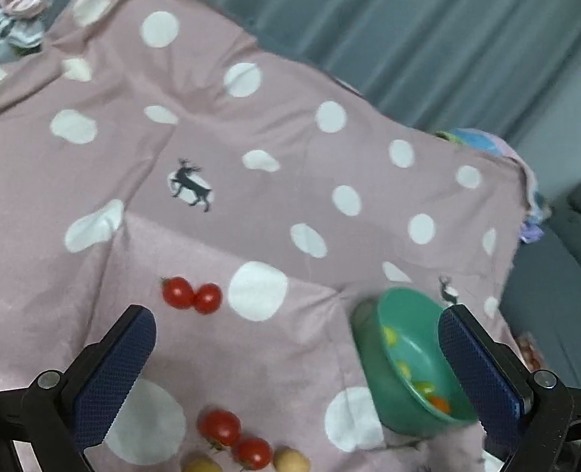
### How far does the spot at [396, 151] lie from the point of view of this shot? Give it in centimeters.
74 cm

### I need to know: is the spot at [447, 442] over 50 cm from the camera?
nope

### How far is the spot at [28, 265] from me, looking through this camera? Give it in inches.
9 in

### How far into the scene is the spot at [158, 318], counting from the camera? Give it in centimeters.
28 cm

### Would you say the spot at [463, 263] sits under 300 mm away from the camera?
nope

